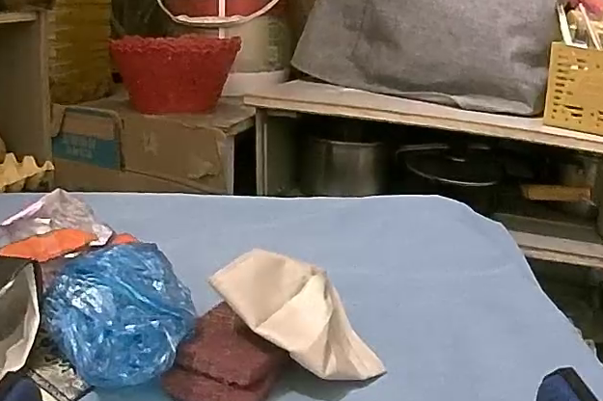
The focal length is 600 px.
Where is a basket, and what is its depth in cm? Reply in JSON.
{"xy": [168, 73], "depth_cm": 95.1}
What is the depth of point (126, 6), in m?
1.23
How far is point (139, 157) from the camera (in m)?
0.94
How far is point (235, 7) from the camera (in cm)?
110.4
